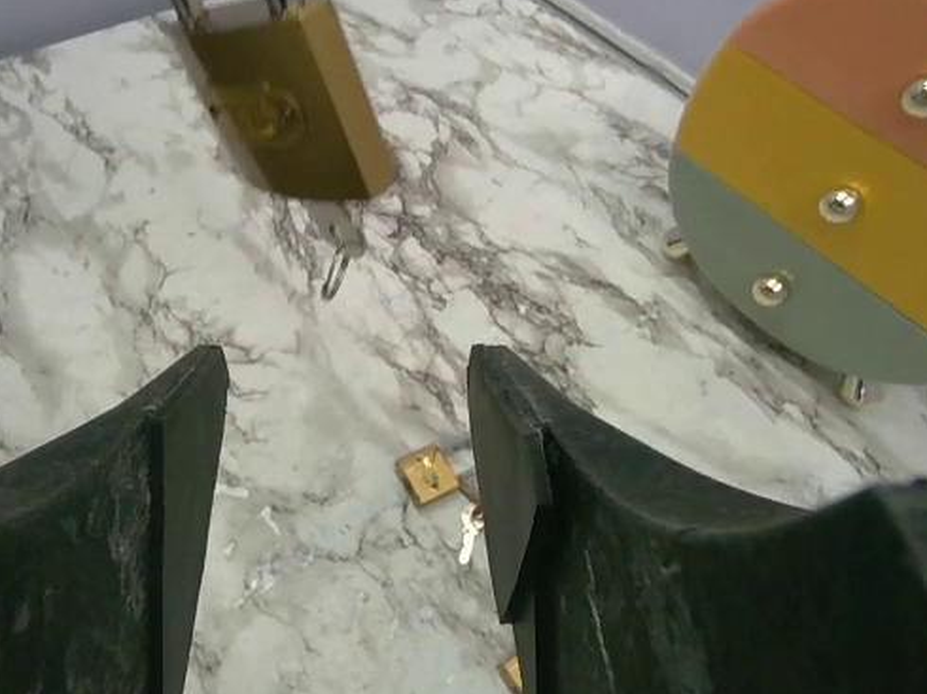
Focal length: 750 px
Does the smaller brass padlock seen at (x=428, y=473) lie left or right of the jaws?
right
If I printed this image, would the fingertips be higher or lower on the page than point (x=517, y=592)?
higher
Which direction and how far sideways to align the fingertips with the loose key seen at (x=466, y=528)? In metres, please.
0.06 metres to the right
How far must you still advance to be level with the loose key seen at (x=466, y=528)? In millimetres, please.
70 millimetres
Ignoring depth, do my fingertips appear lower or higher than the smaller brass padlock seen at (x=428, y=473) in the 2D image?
higher
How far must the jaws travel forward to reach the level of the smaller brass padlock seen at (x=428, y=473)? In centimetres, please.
10 centimetres
